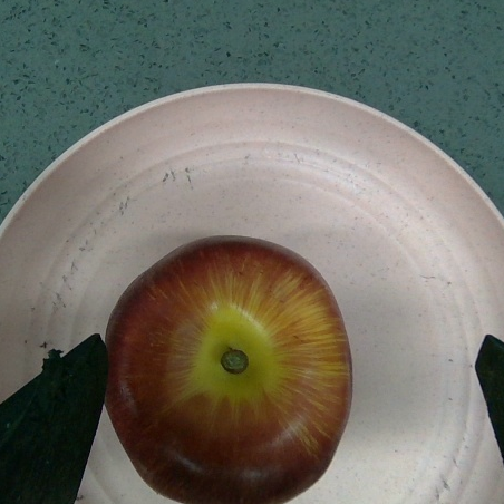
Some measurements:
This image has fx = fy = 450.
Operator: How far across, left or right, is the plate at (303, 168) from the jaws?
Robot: 0.6 inches right
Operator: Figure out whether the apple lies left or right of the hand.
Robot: left
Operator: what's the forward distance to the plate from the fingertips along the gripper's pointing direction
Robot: approx. 4.6 inches
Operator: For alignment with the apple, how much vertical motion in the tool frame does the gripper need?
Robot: 0.6 inches down
